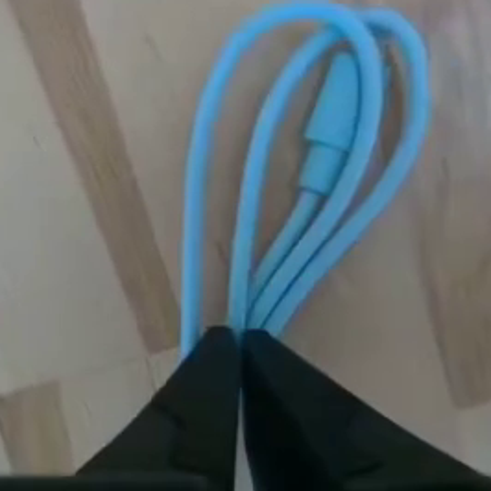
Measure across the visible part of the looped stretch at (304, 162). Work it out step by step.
Physical span ≈ 5.3 cm
Edges: (281, 331), (327, 0)
Span in the image = √((327 − 281)² + (331 − 0)²) = 334 px
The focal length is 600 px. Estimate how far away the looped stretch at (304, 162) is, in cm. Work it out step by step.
Distance from the camera = focal length × physical span ÷ span in the image = 600 × 5.3 ÷ 334 = 9.5 cm
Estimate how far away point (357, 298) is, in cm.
10.1
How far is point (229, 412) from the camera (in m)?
0.07
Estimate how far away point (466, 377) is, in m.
0.10
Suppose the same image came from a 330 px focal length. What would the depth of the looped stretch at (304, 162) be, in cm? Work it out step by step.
Distance from the camera = focal length × physical span ÷ span in the image = 330 × 5.3 ÷ 334 = 5.2 cm
